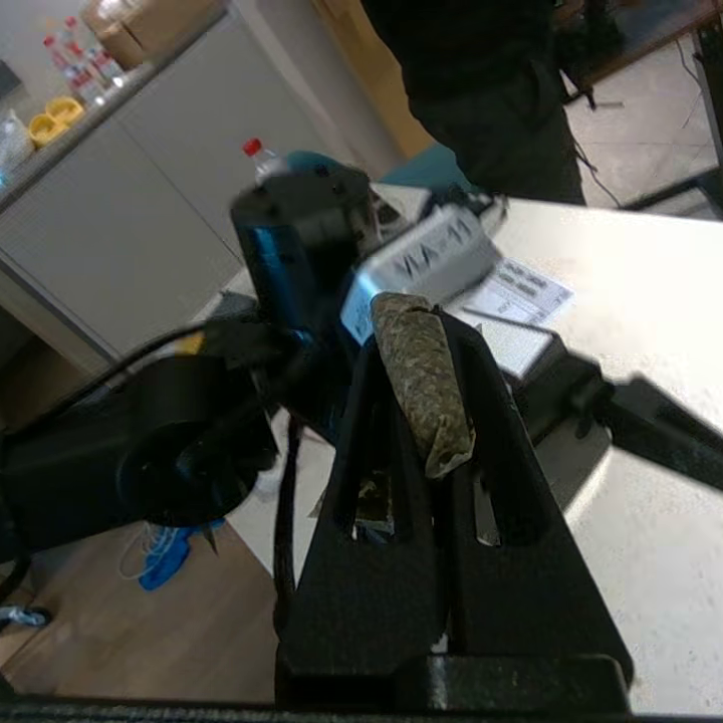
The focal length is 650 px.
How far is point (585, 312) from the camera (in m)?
0.711
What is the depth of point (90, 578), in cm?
255.7
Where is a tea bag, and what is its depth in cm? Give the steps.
Position in the image: (422, 382)
Endpoints: (394, 390), (454, 371)
Size in pixels = √((454 − 394)² + (390 − 371)²) = 63 px
Actual size ≈ 1.0 cm
Depth = focal length × actual size / size in pixels = 650 × 1.0 / 63 = 10.3 cm
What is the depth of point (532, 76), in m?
1.120
